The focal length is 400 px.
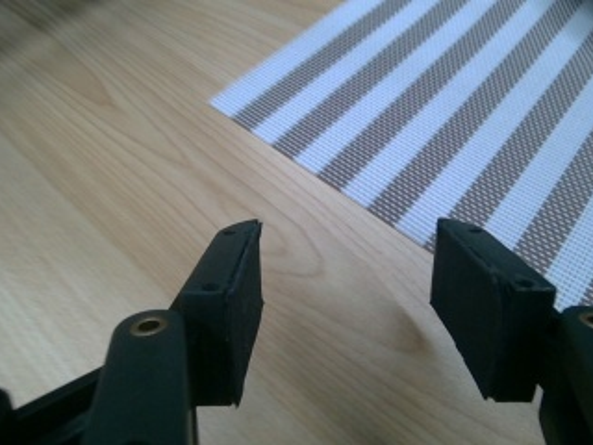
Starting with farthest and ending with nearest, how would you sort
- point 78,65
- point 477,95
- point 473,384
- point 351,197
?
1. point 78,65
2. point 477,95
3. point 351,197
4. point 473,384

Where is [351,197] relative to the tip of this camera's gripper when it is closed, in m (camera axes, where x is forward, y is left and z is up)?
(0.028, -0.005, 0.015)

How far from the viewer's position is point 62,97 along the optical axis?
0.18m

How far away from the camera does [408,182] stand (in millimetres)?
141

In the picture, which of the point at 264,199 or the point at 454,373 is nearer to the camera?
the point at 454,373

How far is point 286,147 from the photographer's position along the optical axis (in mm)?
154

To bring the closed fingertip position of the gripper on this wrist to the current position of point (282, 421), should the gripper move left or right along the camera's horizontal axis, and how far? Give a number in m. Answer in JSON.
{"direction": "left", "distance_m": 0.017}

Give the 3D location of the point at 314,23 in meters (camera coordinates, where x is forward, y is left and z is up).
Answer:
(0.193, -0.009, 0.096)

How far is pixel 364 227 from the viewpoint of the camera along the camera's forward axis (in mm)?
133

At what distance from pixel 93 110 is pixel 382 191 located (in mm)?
125

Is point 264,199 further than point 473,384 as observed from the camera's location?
Yes

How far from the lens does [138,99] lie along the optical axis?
0.569 ft

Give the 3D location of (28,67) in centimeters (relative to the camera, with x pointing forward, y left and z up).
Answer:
(19.0, 12.3, 7.1)

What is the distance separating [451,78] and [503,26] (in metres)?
0.05

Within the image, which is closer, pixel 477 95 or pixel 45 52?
pixel 477 95

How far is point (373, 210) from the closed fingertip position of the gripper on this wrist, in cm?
3.0

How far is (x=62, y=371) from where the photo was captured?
11.6cm

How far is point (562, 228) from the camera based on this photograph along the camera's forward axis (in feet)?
0.42

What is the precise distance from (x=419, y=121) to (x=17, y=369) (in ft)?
0.51

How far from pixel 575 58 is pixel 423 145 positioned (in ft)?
0.29

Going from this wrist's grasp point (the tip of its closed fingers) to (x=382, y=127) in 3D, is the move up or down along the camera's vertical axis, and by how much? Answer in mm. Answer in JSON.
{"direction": "up", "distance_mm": 44}

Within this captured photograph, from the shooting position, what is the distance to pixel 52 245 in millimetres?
138

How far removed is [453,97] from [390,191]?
0.06 m

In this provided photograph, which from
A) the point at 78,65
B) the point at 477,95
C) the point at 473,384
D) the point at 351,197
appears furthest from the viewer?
the point at 78,65

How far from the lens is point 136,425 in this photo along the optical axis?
46 millimetres

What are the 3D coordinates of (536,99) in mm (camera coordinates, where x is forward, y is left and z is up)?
(158, -97, 50)

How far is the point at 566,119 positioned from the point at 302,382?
140mm
